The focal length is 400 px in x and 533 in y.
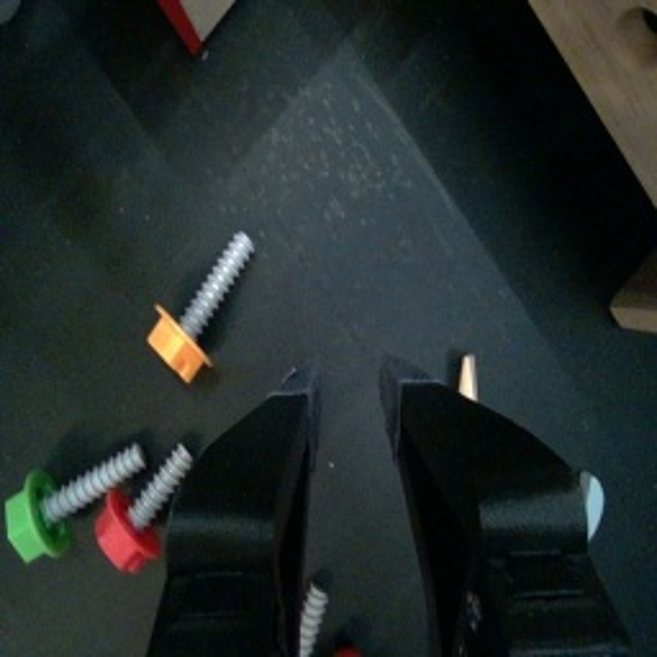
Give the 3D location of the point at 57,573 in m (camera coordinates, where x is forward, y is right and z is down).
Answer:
(0.203, -0.139, 0.094)

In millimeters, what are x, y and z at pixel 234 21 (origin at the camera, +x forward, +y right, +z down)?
(196, -47, -112)

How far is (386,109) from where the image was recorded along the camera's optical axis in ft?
0.658

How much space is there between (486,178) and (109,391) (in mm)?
206

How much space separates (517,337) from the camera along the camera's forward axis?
206 millimetres

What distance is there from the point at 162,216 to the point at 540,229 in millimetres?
190

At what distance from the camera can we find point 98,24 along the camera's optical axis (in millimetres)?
194

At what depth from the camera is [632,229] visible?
0.206m

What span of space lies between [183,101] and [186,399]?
0.110m

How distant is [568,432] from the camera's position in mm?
209

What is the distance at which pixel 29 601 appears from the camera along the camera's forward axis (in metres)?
0.203

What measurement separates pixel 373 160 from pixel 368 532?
0.142 metres

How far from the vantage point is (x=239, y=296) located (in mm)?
201

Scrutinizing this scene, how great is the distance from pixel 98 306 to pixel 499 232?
20.3cm

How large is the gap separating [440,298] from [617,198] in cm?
10.0

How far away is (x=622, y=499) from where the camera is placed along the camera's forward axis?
0.211m

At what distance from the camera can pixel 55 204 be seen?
0.643 feet

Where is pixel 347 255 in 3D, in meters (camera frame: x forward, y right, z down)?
(0.202, 0.009, -0.027)
